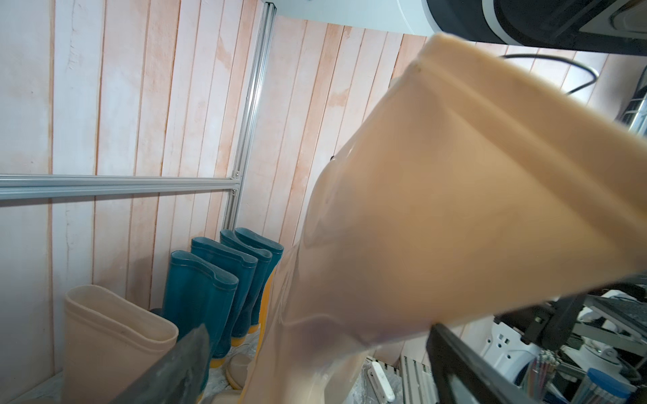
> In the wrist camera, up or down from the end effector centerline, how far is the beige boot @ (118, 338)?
Down: 17.1 cm
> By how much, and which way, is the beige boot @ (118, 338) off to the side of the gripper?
Left: 24.4 cm
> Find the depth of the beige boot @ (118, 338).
27.5 cm
